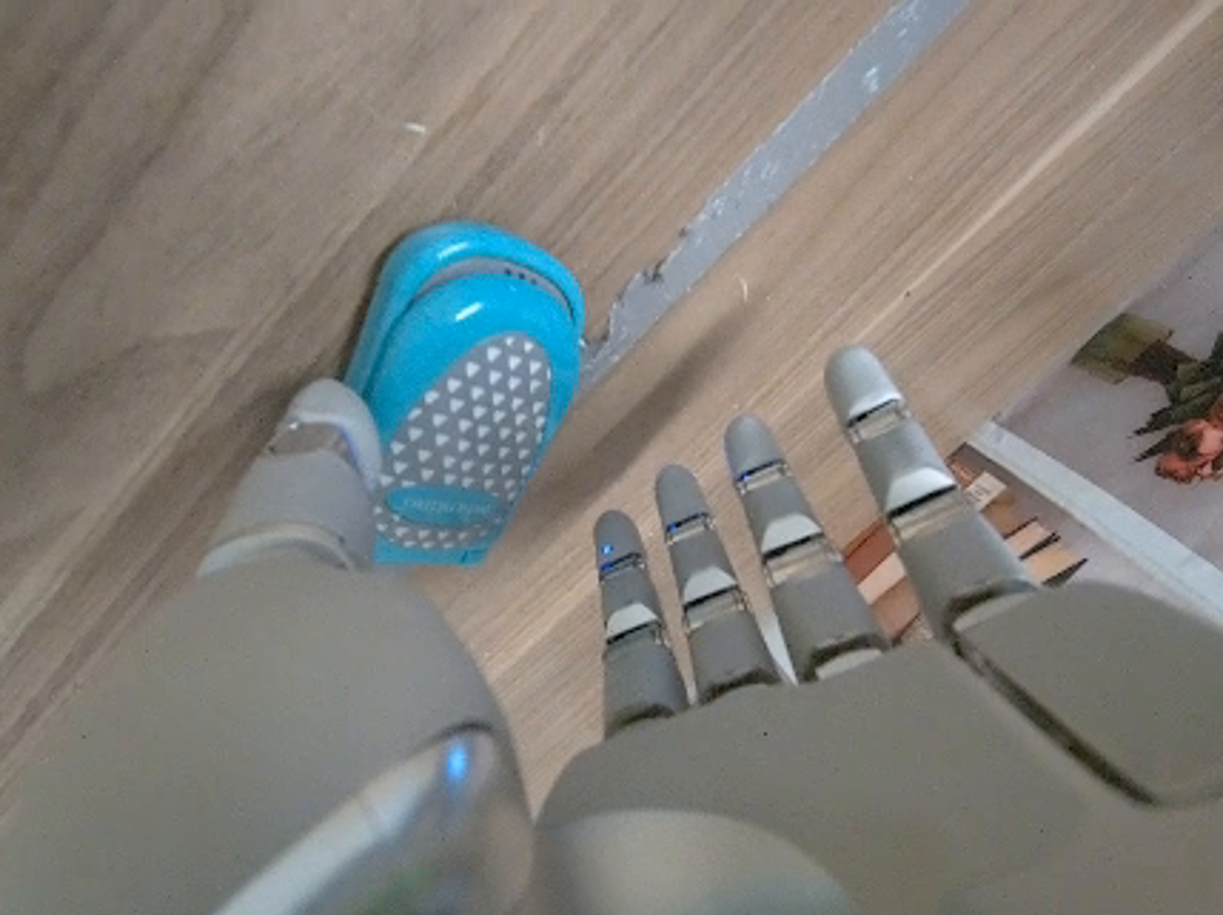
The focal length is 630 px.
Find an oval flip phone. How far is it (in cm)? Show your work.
Location: (454, 397)
Endpoints: (350, 366), (555, 435)
Apparent size = √((555 - 350)² + (435 - 366)²) = 216 px
Physical size ≈ 5.1 cm
Distance = focal length · physical size / apparent size = 630 · 5.1 / 216 = 14.9 cm
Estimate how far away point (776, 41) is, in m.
0.160
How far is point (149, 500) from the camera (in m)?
0.156
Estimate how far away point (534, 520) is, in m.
0.236
